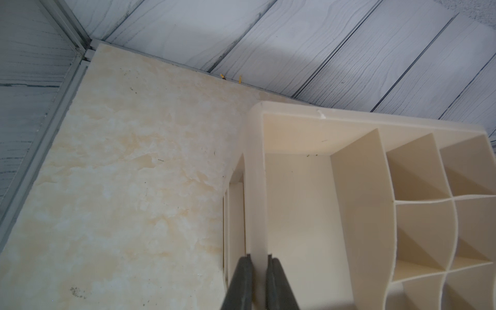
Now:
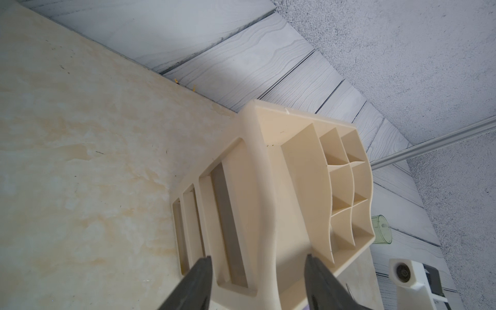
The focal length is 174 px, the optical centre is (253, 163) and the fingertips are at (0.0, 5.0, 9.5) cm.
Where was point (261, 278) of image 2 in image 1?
out of view
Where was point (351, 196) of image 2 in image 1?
[448, 253]
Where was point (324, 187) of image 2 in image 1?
[384, 234]
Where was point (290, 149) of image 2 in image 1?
[341, 164]
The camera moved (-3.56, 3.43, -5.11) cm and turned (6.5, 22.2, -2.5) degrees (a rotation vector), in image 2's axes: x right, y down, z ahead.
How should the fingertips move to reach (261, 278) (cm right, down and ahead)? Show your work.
Same point in image 1: out of view, so can't triangulate
Depth ≈ 12.2 cm
Right of the camera ≈ 0.5 cm
Down from the camera ≈ 7.5 cm
From the fingertips = (right, down, depth) − fingertips = (0.5, 7.5, 12.2) − (0.0, 5.0, 9.5) = (0.5, 2.5, 2.7) cm
Is that point where the fingertips would close? no
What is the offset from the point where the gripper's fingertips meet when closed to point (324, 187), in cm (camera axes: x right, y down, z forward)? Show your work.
Same point in image 1: (384, 234)
Lens distortion: small
Without the rotation = (384, 234) rotated by (-6.5, -22.2, 2.5) degrees = (300, 247)
Shift in y = 247 − 187 = 60 px
Pixels from centre = 247 − 163 = 84 px
Depth = (focal length × move down − pixels from centre × move ahead) ÷ shift = (174 × 3.43 − 84 × (-5.11)) ÷ 60 = (596.82 − (-429.24)) ÷ 60 = 1026.06 ÷ 60 = 17.1 cm
Right of the camera ≈ 7.0 cm
Down from the camera ≈ 2.1 cm
From the fingertips = (right, down, depth) − fingertips = (7.0, 2.1, 17.1) − (0.0, 5.0, 9.5) = (7.0, -2.9, 7.6) cm
Is that point where the fingertips would close? no
